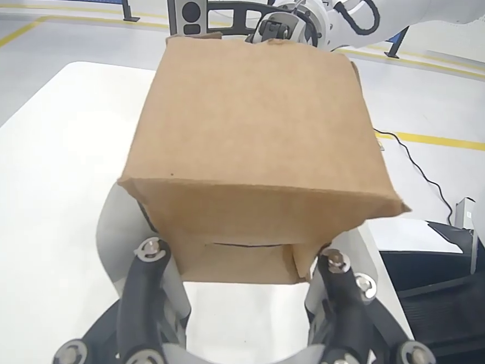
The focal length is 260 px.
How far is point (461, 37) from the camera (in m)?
2.809
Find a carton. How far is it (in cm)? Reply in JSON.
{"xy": [251, 131], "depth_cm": 7.7}
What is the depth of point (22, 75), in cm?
169.1
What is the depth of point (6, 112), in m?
1.403
